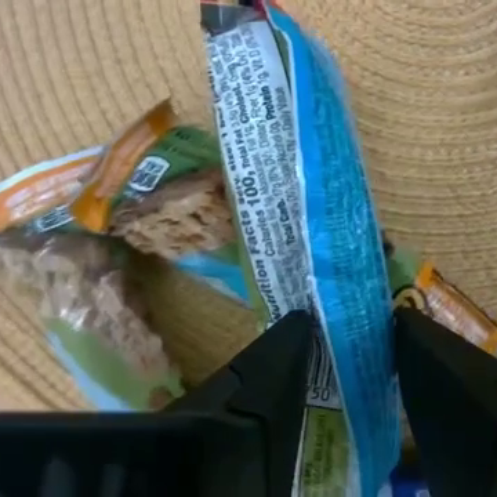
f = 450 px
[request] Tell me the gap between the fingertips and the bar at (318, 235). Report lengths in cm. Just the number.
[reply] 2.8
